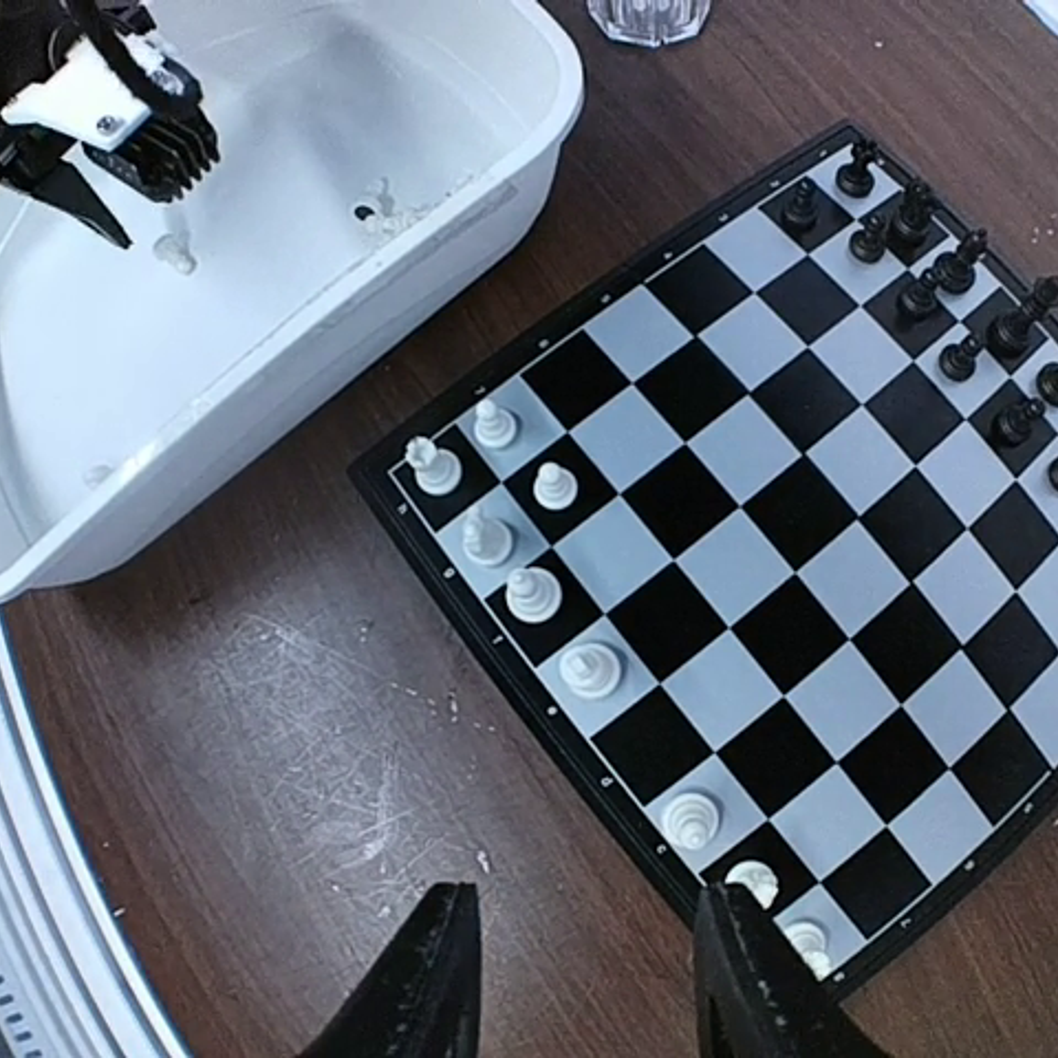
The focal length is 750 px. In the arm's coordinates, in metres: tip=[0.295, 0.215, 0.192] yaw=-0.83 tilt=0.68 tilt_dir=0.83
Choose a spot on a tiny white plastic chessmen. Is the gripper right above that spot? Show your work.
Tiny white plastic chessmen: pixel (693, 816)
Where the gripper would land: (621, 800)
Error right in the picture ≈ 0.024 m
Error up in the picture ≈ -0.006 m
Picture right, in the arm's axes = (cos(yaw), sin(yaw)) = (cos(-0.83), sin(-0.83)) = (0.675, -0.738)
Picture up, in the arm's axes = (-sin(yaw), cos(yaw)) = (0.738, 0.675)
Move = error right × picture right + error up × picture up = 0.024 × (0.675, -0.738) + (-0.006) × (0.738, 0.675) = (0.012, -0.022) m
New position = tip + move = (0.295, 0.215) + (0.012, -0.022) = (0.307, 0.193) m
Distance to move = √(0.012² + (-0.022)²) = 0.025 m
Lined up (within 0.02 m)? 0.025 ≥ 0.02, so no
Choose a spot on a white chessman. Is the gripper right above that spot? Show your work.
White chessman: pixel (435, 463)
Where the gripper would land: (621, 800)
Error right in the picture ≈ -0.065 m
Error up in the picture ≈ 0.122 m
Picture right, in the arm's axes = (cos(yaw), sin(yaw)) = (cos(-0.83), sin(-0.83)) = (0.675, -0.738)
Picture up, in the arm's axes = (-sin(yaw), cos(yaw)) = (0.738, 0.675)
Move = error right × picture right + error up × picture up = -0.065 × (0.675, -0.738) + 0.122 × (0.738, 0.675) = (0.046, 0.130) m
New position = tip + move = (0.295, 0.215) + (0.046, 0.130) = (0.341, 0.345) m
Distance to move = √(0.046² + 0.130²) = 0.138 m
Lined up (within 0.02 m)? 0.138 ≥ 0.02, so no
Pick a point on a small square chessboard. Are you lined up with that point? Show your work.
Small square chessboard: pixel (876, 638)
Where the gripper would land: (621, 800)
Error right in the picture ≈ 0.094 m
Error up in the picture ≈ 0.054 m
Picture right, in the arm's axes = (cos(yaw), sin(yaw)) = (cos(-0.83), sin(-0.83)) = (0.675, -0.738)
Picture up, in the arm's axes = (-sin(yaw), cos(yaw)) = (0.738, 0.675)
Move = error right × picture right + error up × picture up = 0.094 × (0.675, -0.738) + 0.054 × (0.738, 0.675) = (0.103, -0.033) m
New position = tip + move = (0.295, 0.215) + (0.103, -0.033) = (0.398, 0.182) m
Distance to move = √(0.103² + (-0.033)²) = 0.108 m
Lined up (within 0.02 m)? 0.108 ≥ 0.02, so no
